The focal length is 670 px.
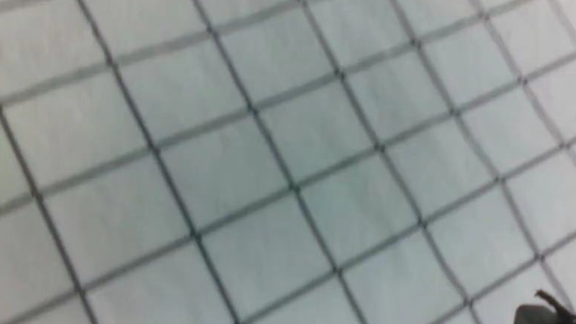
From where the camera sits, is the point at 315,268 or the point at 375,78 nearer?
the point at 315,268

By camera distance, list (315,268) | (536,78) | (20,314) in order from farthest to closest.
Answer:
(536,78) → (315,268) → (20,314)

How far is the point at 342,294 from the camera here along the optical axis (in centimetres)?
28.2

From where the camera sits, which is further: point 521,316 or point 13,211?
point 13,211

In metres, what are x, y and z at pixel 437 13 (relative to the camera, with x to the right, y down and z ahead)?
(0.079, -0.078, 0.355)

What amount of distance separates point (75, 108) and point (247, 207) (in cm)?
8.2

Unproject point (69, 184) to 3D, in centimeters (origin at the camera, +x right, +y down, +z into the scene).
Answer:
(-8.6, 0.9, 27.2)

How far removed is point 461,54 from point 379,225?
0.110 metres

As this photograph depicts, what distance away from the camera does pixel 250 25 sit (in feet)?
1.050

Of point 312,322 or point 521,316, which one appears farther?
point 312,322

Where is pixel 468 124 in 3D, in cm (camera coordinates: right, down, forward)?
(9.0, -1.9, 33.4)

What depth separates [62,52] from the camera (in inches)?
11.48

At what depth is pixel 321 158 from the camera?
30.4 cm

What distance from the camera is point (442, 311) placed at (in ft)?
0.953

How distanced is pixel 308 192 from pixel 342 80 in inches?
2.43

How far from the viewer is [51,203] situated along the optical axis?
0.878 feet

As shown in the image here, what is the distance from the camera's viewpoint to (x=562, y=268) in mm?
317

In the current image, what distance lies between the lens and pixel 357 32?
0.335m

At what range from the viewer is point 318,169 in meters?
0.302

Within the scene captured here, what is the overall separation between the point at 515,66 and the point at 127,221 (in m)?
0.217

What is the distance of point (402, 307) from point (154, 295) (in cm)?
10.4

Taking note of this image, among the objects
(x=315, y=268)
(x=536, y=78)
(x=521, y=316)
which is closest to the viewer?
(x=521, y=316)
